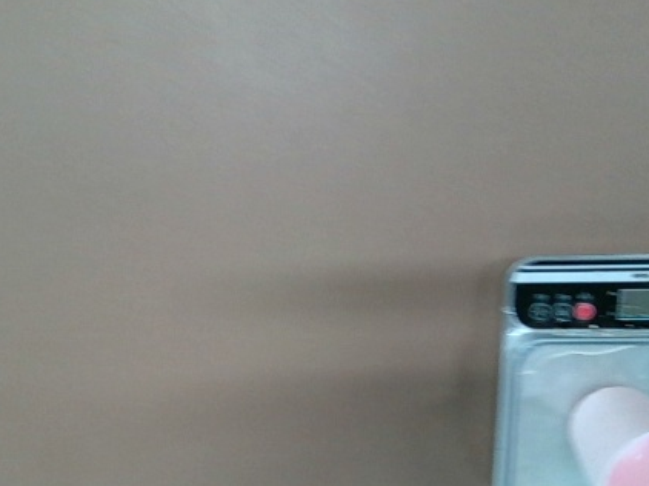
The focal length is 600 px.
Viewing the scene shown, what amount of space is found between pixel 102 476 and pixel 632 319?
0.416 meters

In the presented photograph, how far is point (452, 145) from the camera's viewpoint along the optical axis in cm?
41.0

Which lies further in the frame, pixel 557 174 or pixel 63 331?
pixel 63 331

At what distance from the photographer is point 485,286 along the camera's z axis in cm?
42.4

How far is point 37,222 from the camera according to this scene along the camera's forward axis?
430 mm

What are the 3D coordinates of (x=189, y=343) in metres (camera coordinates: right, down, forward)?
(-0.102, 0.076, 0.440)

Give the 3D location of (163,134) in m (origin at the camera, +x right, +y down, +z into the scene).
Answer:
(-0.112, -0.075, 0.416)

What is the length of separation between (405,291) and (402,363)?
2.16 inches

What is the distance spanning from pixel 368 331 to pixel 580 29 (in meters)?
0.240

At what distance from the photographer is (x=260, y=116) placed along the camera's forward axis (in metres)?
0.412

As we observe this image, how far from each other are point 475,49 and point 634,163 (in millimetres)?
129

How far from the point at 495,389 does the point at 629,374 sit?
8.9cm

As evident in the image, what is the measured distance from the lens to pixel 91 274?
0.435m

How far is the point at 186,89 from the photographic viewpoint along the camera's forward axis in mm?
411

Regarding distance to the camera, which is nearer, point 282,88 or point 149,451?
point 282,88

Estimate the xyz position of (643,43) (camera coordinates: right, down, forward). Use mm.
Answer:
(200, -124, 396)

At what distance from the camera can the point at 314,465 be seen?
453 millimetres

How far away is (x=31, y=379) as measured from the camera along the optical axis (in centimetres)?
45.1

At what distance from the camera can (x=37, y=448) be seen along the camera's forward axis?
0.461 meters

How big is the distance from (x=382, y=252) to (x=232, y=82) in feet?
0.507
